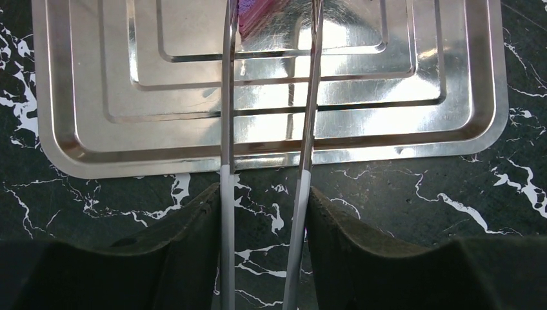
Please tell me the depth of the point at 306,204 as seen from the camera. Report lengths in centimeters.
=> about 13 cm
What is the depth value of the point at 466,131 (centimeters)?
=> about 22 cm
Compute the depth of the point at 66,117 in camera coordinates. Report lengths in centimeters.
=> about 20 cm
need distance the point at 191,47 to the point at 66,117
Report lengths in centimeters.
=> about 11 cm
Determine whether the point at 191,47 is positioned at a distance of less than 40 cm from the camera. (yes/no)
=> yes
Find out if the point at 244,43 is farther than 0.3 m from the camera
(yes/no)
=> no
